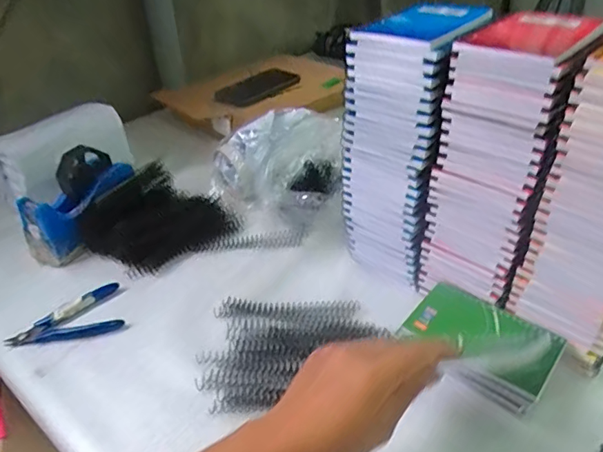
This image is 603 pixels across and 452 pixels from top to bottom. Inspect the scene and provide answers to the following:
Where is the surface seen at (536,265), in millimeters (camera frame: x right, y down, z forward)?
(214, 36, 444)

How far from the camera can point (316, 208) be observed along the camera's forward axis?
625mm

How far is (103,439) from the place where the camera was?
0.44 m

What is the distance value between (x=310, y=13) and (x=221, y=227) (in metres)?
0.93

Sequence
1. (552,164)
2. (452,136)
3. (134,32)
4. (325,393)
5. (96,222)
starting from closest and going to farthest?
(325,393)
(552,164)
(452,136)
(96,222)
(134,32)

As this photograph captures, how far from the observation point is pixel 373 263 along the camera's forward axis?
1.990ft

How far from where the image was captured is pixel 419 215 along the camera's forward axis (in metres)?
0.51

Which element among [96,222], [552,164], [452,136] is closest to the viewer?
[552,164]

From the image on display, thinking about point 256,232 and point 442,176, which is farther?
point 256,232

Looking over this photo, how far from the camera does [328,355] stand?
0.33m

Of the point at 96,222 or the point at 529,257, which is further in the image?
the point at 96,222

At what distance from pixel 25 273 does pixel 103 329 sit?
32.5 centimetres

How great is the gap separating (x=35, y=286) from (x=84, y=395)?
0.40 metres

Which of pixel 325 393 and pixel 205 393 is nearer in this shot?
pixel 325 393

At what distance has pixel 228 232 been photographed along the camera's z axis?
665 millimetres

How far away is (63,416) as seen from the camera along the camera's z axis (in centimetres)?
45.8

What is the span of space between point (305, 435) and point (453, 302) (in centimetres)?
24.9

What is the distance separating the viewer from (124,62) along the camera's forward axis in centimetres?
121.8

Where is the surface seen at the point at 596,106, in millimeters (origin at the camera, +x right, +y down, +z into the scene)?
(214, -87, 354)

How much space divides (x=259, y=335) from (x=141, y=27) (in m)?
0.99

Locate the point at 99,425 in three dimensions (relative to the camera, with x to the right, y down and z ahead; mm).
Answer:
(-186, 184, 449)

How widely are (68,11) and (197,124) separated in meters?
0.34

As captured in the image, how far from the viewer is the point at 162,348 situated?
51.2 cm
